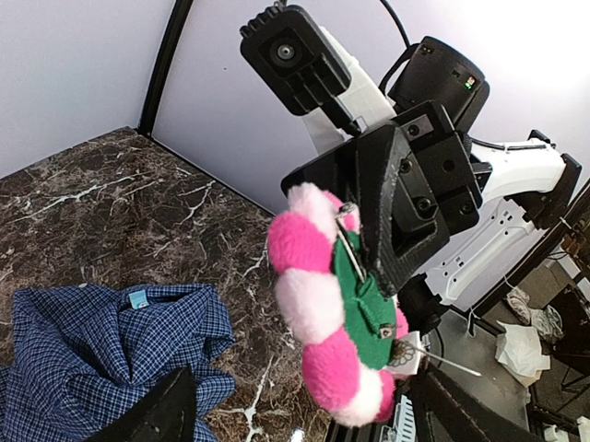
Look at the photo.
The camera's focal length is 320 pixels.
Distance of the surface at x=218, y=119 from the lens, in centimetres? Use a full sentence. Measured from the camera, the surface at x=218, y=119 is 71.8 cm away.
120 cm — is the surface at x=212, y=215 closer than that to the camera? yes
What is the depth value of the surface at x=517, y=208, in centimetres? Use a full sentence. The surface at x=517, y=208 lies at roughly 38.7 cm from the camera.
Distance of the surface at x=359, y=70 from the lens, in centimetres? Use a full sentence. Measured from the camera, the surface at x=359, y=70 is 15.6 cm away.
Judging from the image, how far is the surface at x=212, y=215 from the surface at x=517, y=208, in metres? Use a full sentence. The Euclidean distance from the surface at x=212, y=215 to the surface at x=517, y=208 measures 0.547 m.
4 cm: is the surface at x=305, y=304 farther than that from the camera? yes
